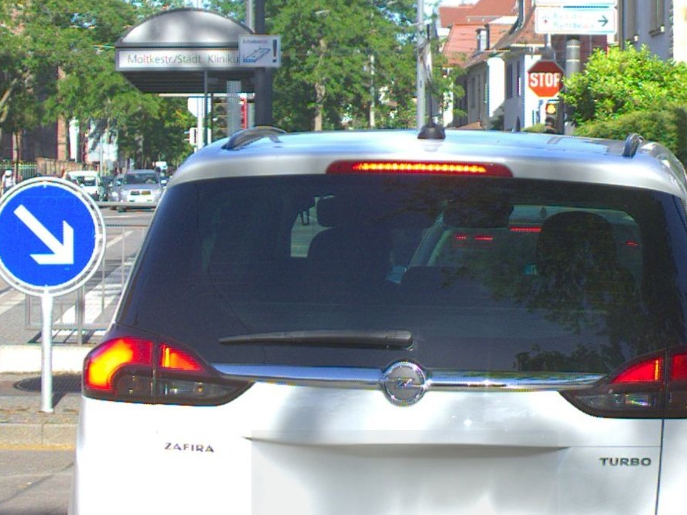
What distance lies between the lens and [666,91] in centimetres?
5674

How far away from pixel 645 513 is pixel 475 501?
0.40 meters

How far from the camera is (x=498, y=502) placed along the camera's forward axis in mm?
6366

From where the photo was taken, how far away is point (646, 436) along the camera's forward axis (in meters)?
6.21

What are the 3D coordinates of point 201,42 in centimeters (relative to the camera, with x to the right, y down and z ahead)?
(-166, -251, 3139)

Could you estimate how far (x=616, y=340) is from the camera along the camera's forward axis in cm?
622

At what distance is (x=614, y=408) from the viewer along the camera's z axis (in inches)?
244

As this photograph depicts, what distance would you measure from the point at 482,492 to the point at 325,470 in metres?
0.38

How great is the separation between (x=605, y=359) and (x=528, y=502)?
15.2 inches

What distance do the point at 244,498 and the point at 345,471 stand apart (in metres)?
0.26

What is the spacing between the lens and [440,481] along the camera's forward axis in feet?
20.7

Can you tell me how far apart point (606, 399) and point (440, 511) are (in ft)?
1.57

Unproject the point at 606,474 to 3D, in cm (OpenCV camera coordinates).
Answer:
(61, 50, 625)

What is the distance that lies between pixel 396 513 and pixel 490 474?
0.80ft

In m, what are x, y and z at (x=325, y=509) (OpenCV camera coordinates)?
(-0.04, 0.60, 6.38)

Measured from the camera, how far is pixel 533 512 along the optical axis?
20.0ft

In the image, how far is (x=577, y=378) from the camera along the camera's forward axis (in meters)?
6.28

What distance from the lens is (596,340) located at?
6.23 meters
